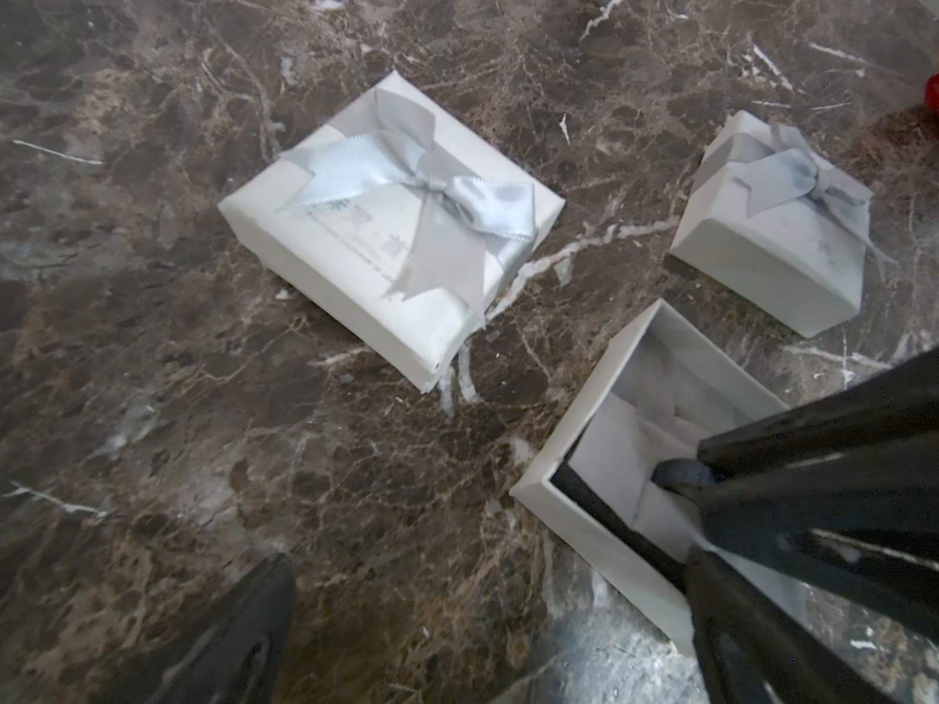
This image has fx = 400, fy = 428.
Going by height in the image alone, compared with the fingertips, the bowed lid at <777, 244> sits higher.
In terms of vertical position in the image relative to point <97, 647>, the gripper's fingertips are further up.
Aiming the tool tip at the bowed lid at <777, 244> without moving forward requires 11.9 cm right and 5.0 cm up.
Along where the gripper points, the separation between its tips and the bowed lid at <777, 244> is 10.1 cm.
